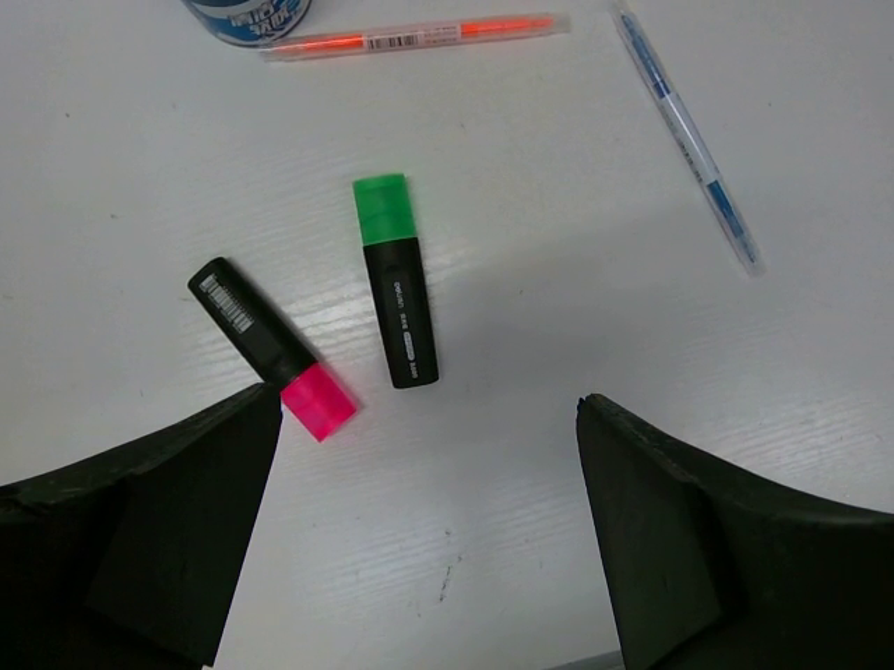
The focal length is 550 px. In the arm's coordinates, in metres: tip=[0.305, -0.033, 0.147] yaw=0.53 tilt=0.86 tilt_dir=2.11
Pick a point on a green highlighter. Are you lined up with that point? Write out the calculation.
Green highlighter: pixel (396, 286)
Where the gripper would land if it went straight down: (438, 368)
Error right in the picture ~ -0.021 m
Error up in the picture ~ 0.040 m
Picture right, in the arm's axes = (cos(yaw), sin(yaw)) = (cos(0.53), sin(0.53)) = (0.863, 0.506)
Picture up, in the arm's axes = (-sin(yaw), cos(yaw)) = (-0.506, 0.863)
Move = error right * picture right + error up * picture up = -0.021 * (0.863, 0.506) + 0.040 * (-0.506, 0.863) = (-0.038, 0.024) m
Target = tip + move = (0.305, -0.033) + (-0.038, 0.024) = (0.267, -0.009) m
Length of the move = sqrt((-0.038)**2 + 0.024**2) = 0.045 m
Lined up (within 0.02 m)? 0.045 >= 0.02, so no
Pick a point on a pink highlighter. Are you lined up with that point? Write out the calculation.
Pink highlighter: pixel (273, 349)
Where the gripper would land if it went straight down: (438, 368)
Error right in the picture ~ -0.081 m
Error up in the picture ~ 0.009 m
Picture right, in the arm's axes = (cos(yaw), sin(yaw)) = (cos(0.53), sin(0.53)) = (0.863, 0.506)
Picture up, in the arm's axes = (-sin(yaw), cos(yaw)) = (-0.506, 0.863)
Move = error right * picture right + error up * picture up = -0.081 * (0.863, 0.506) + 0.009 * (-0.506, 0.863) = (-0.074, -0.033) m
Target = tip + move = (0.305, -0.033) + (-0.074, -0.033) = (0.231, -0.066) m
Length of the move = sqrt((-0.074)**2 + (-0.033)**2) = 0.081 m
Lined up (within 0.02 m)? 0.081 >= 0.02, so no
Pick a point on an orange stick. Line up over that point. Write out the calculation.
Orange stick: pixel (419, 34)
Where the gripper would land if it went straight down: (438, 368)
Error right in the picture ~ -0.010 m
Error up in the picture ~ 0.166 m
Picture right, in the arm's axes = (cos(yaw), sin(yaw)) = (cos(0.53), sin(0.53)) = (0.863, 0.506)
Picture up, in the arm's axes = (-sin(yaw), cos(yaw)) = (-0.506, 0.863)
Move = error right * picture right + error up * picture up = -0.010 * (0.863, 0.506) + 0.166 * (-0.506, 0.863) = (-0.093, 0.138) m
Target = tip + move = (0.305, -0.033) + (-0.093, 0.138) = (0.212, 0.105) m
Length of the move = sqrt((-0.093)**2 + 0.138**2) = 0.166 m
Lined up to begin with (within 0.02 m)? 0.166 >= 0.02, so no
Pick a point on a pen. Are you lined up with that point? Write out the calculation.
Pen: pixel (692, 133)
Where the gripper would land if it went straight down: (438, 368)
Error right in the picture ~ 0.126 m
Error up in the picture ~ 0.118 m
Picture right, in the arm's axes = (cos(yaw), sin(yaw)) = (cos(0.53), sin(0.53)) = (0.863, 0.506)
Picture up, in the arm's axes = (-sin(yaw), cos(yaw)) = (-0.506, 0.863)
Move = error right * picture right + error up * picture up = 0.126 * (0.863, 0.506) + 0.118 * (-0.506, 0.863) = (0.049, 0.166) m
Target = tip + move = (0.305, -0.033) + (0.049, 0.166) = (0.354, 0.133) m
Length of the move = sqrt(0.049**2 + 0.166**2) = 0.173 m
Lined up (within 0.02 m)? 0.173 >= 0.02, so no
